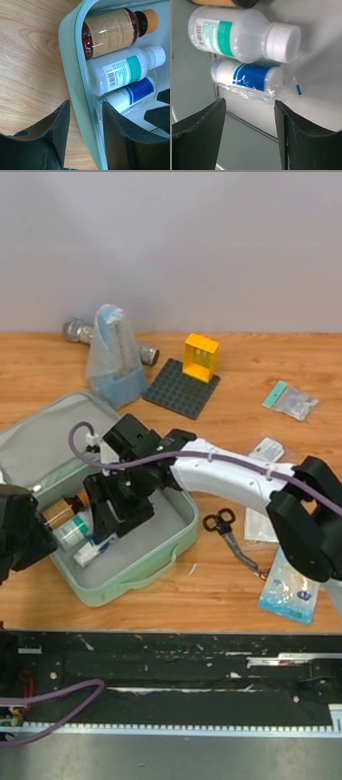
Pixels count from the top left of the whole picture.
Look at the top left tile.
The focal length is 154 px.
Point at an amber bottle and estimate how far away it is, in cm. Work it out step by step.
Pixel: (111, 32)
Edge pixels: (113, 10), (124, 47)
Size in the image = √((124 - 113)² + (47 - 10)²) = 39 px
Actual size ≈ 4.0 cm
Depth = focal length · actual size / size in the image = 154 · 4.0 / 39 = 15.8 cm
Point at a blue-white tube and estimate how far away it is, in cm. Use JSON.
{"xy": [132, 94], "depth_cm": 20.0}
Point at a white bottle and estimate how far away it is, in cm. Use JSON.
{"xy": [122, 70], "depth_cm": 16.9}
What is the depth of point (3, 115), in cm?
19.1
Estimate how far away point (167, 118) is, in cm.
16.6
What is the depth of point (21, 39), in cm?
17.6
